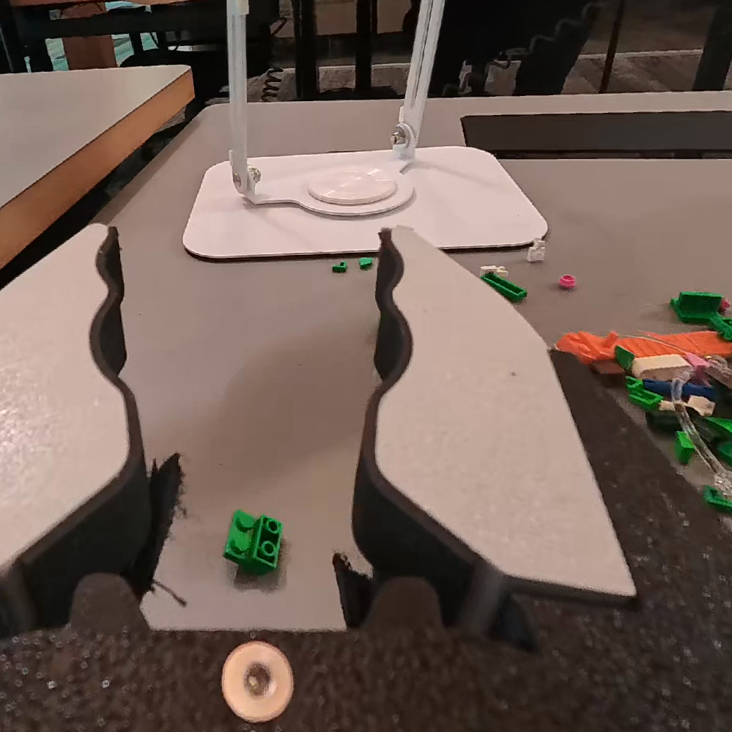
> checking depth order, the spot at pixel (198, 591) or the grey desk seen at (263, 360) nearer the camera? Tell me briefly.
It looks like the spot at pixel (198, 591) is nearer.
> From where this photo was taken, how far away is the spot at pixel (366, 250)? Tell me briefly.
0.350 meters from the camera.
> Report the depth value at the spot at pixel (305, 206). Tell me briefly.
The camera is 0.387 meters from the spot at pixel (305, 206).
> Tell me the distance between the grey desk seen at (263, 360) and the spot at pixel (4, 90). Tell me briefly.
Around 0.500 meters.
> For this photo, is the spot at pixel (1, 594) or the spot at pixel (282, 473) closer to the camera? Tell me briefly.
Pretty sure it's the spot at pixel (1, 594).
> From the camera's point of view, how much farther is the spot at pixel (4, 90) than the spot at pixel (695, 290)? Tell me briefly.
Around 0.191 meters, I think.
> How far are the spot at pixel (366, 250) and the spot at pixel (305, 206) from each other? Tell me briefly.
roughly 0.067 meters
